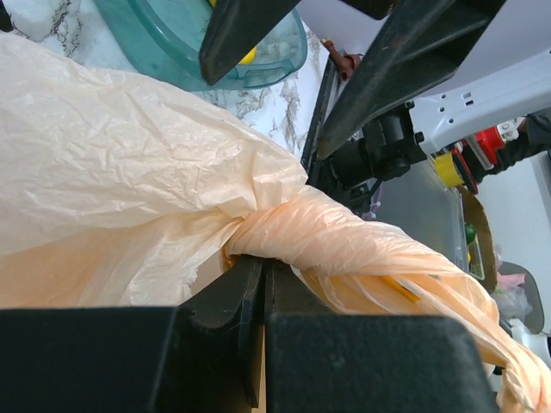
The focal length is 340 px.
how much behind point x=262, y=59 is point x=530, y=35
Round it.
0.10 m.

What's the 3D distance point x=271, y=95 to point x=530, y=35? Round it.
0.50 m.

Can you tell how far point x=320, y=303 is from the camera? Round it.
0.08 m.

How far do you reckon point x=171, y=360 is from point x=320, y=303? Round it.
0.06 m.

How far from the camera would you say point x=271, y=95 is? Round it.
0.49 m.

